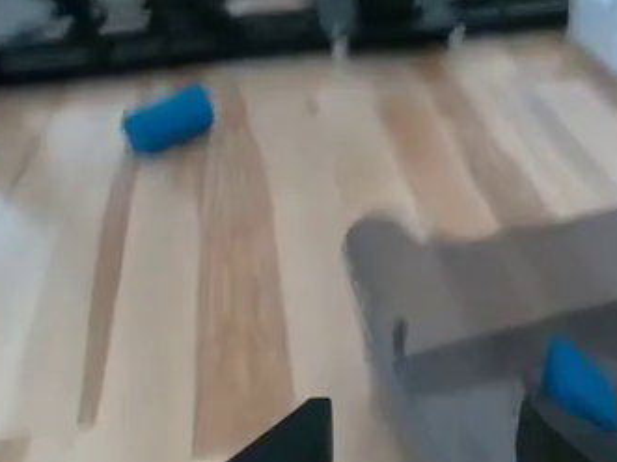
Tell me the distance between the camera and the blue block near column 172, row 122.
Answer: 16.8 in.
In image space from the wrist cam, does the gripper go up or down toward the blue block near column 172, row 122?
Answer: Up.
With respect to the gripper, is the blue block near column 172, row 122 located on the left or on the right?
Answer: Left.
